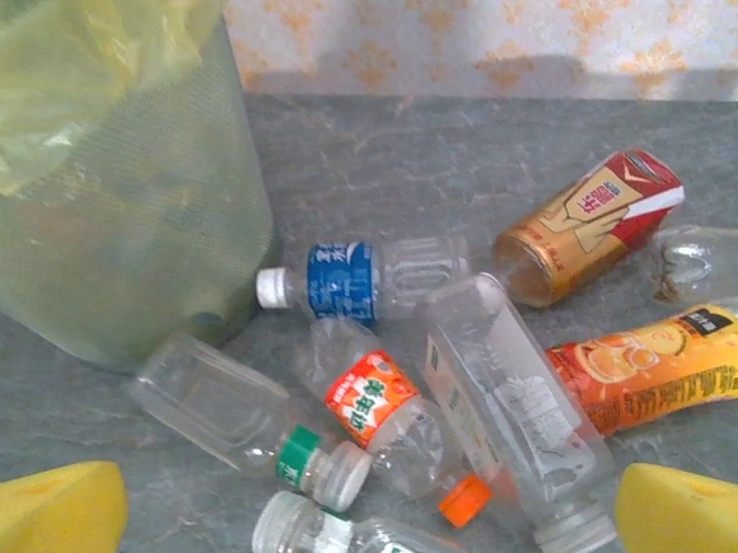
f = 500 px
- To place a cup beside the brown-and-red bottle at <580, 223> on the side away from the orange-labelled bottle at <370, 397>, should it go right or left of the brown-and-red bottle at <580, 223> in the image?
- Right
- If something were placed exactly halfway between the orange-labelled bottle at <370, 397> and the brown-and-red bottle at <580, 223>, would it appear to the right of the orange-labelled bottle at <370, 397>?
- Yes
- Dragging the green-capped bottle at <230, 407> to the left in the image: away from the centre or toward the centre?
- Away from the centre
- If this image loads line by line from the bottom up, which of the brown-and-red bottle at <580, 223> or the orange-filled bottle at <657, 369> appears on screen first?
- The orange-filled bottle
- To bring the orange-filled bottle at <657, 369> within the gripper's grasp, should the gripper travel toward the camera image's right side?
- Yes
